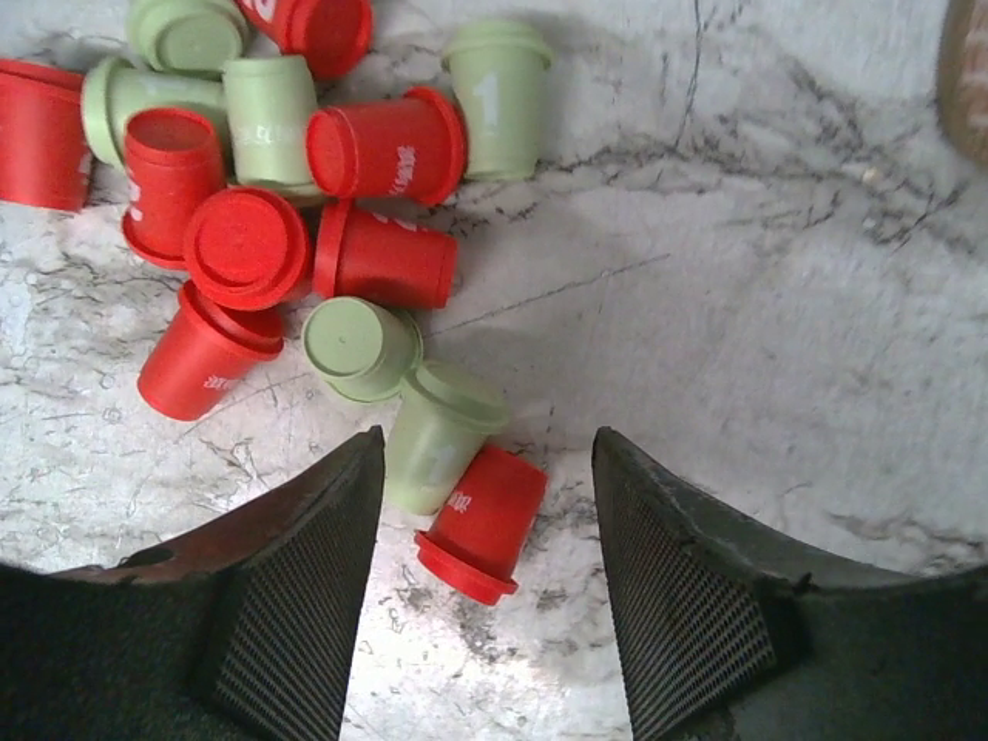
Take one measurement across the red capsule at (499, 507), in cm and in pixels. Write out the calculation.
Real size ≈ 4.5 cm
Endpoints: (451, 586), (528, 462)
Size in pixels = √((528 - 451)² + (586 - 462)²) = 146 px
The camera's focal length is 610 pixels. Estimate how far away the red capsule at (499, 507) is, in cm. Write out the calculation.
Distance from the camera = focal length × real size / size in pixels = 610 × 4.5 / 146 = 18.8 cm
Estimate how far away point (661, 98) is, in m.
0.213
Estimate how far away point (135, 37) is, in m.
0.189
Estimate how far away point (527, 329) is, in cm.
21.4
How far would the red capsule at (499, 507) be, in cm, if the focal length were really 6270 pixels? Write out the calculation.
Distance from the camera = focal length × real size / size in pixels = 6270 × 4.5 / 146 = 193.3 cm
